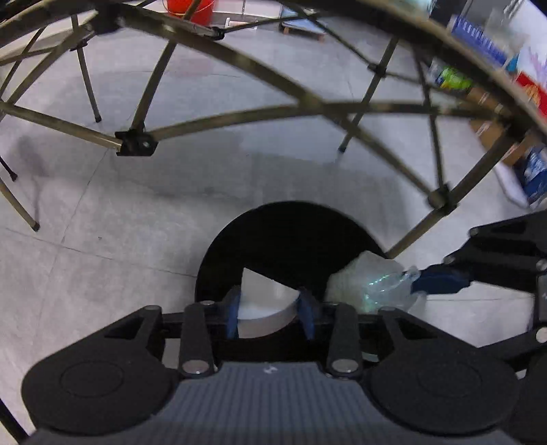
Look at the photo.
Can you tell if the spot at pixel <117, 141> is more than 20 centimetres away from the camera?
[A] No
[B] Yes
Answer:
[B]
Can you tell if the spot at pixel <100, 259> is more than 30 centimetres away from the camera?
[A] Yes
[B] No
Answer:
[A]
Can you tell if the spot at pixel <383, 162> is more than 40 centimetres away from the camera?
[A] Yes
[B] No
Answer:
[A]
